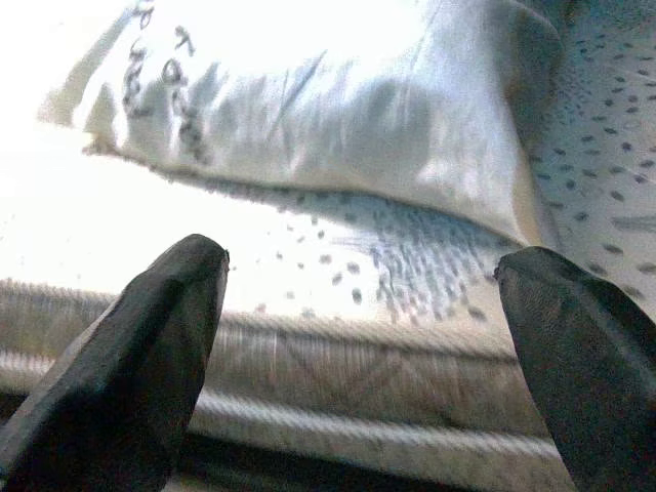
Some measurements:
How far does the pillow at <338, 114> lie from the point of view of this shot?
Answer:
195 mm
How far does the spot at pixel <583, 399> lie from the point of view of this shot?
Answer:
71 mm
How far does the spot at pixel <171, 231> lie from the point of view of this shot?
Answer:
292 mm
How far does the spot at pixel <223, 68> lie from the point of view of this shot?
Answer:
217 mm
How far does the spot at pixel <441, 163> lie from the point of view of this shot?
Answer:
187 mm
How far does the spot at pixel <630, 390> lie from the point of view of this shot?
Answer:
61 mm
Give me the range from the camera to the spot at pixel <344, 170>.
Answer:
220 mm
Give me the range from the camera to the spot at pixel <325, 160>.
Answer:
219 mm
